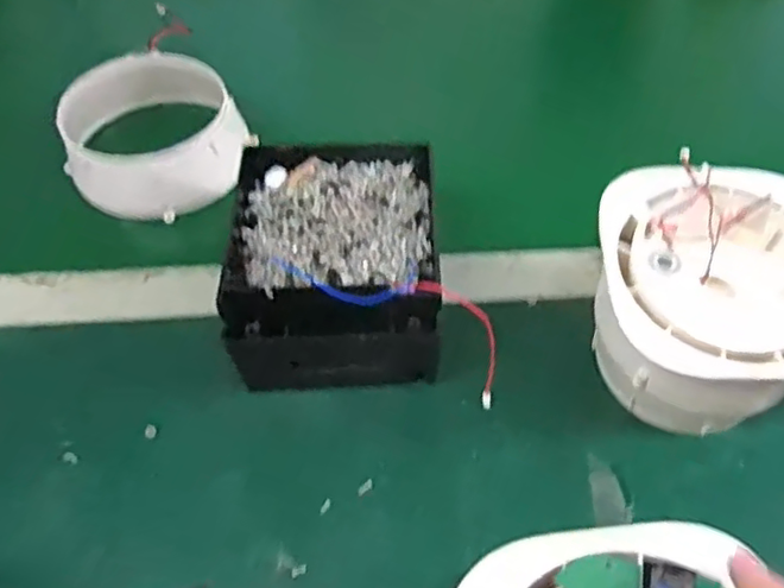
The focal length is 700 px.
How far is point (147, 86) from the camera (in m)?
0.490
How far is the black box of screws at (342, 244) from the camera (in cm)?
43.9
